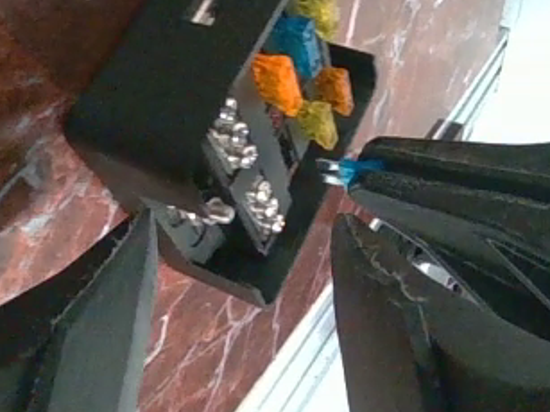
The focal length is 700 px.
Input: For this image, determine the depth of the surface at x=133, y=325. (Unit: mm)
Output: Approximately 119 mm
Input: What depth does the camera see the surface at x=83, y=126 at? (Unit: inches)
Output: Approximately 5.7 in
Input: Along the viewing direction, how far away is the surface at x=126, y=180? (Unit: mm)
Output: Approximately 152 mm
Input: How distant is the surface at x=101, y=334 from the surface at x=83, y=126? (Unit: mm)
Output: Approximately 62 mm
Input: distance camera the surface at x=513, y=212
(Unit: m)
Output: Approximately 0.164 m
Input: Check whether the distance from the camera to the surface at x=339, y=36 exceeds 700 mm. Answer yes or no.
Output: No
